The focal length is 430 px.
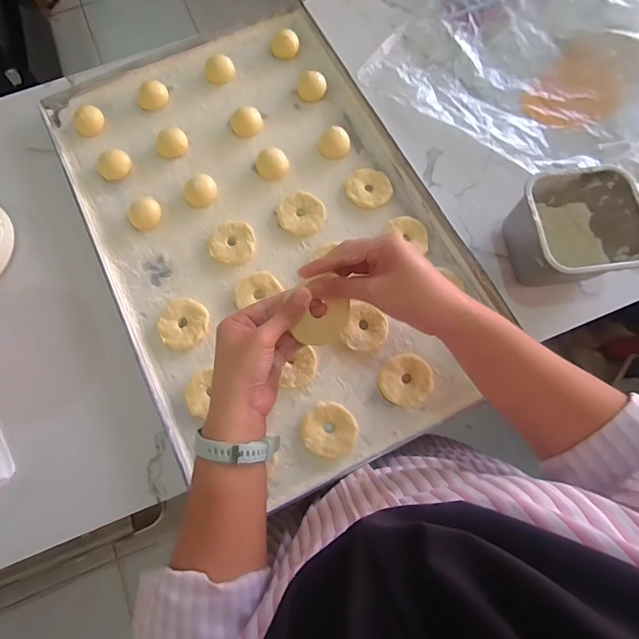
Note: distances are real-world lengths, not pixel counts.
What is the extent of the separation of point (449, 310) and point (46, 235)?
0.490 m

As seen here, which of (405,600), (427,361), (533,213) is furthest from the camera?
(427,361)

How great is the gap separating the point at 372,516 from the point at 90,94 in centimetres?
63.8

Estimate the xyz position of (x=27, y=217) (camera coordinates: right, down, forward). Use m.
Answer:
(-0.383, -0.135, 0.519)

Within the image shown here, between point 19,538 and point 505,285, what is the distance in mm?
614

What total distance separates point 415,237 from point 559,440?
285 millimetres

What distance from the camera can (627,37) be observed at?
59.0 cm

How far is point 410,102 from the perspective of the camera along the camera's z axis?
59.6cm

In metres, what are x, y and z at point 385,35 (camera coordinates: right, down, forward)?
(0.097, -0.426, 0.623)

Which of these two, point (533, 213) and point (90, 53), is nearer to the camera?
point (533, 213)

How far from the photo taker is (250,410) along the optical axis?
1.149ft

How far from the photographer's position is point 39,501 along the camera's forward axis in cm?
44.7

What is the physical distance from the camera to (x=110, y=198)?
53.4 cm

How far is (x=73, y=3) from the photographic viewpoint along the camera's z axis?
154.6 centimetres

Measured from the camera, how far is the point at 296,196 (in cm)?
54.5

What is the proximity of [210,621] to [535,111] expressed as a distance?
0.692 m

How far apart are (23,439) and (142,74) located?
20.03 inches

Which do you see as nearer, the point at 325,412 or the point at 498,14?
the point at 325,412

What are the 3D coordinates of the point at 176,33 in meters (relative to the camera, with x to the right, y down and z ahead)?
(-0.568, -1.129, 1.571)

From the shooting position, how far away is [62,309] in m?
0.498

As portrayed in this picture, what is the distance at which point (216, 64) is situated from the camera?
57.6 cm

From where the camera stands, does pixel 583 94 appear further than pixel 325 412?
Yes

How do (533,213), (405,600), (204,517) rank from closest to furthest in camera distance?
1. (405,600)
2. (204,517)
3. (533,213)
